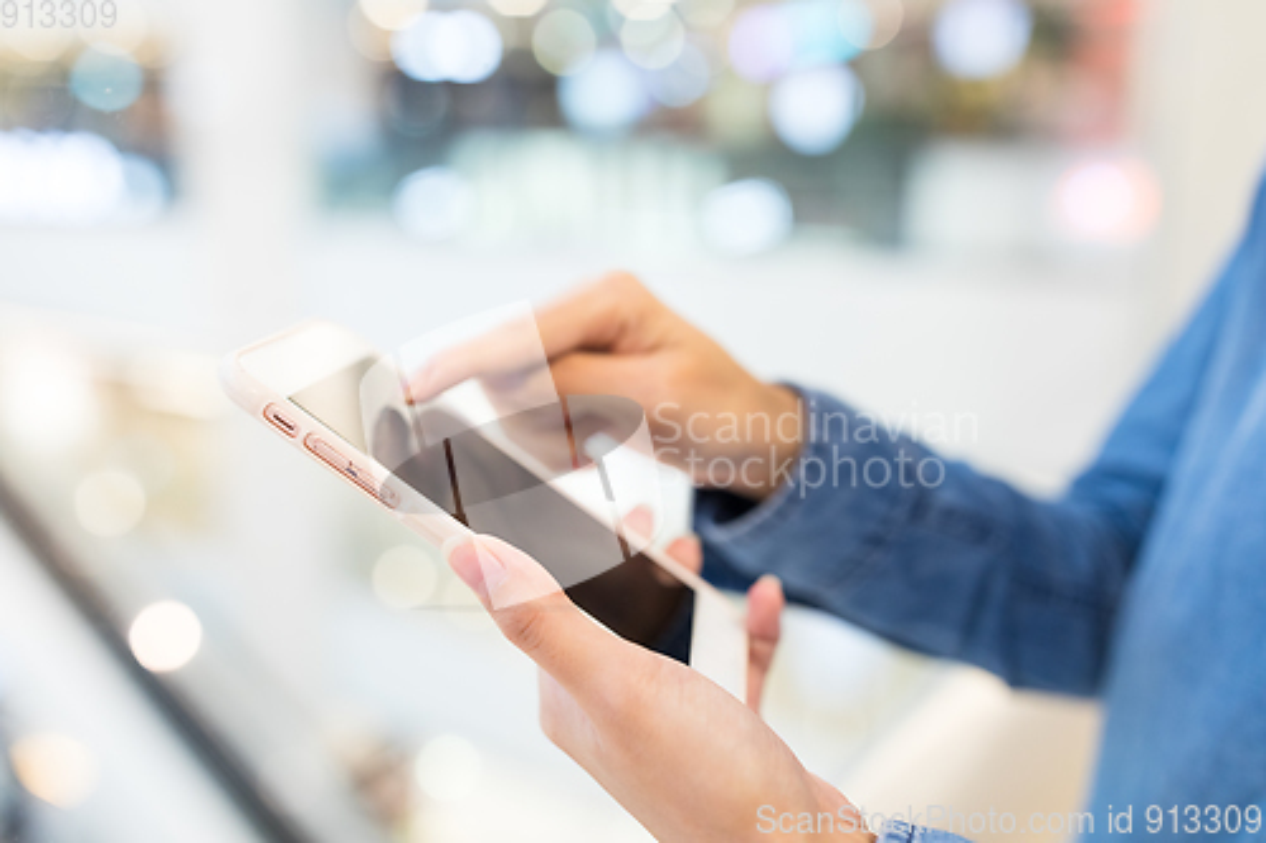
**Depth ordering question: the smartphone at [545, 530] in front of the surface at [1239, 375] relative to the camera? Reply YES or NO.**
YES

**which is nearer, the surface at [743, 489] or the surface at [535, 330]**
I'd say the surface at [535, 330].

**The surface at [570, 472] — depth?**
Its depth is about 290 millimetres.

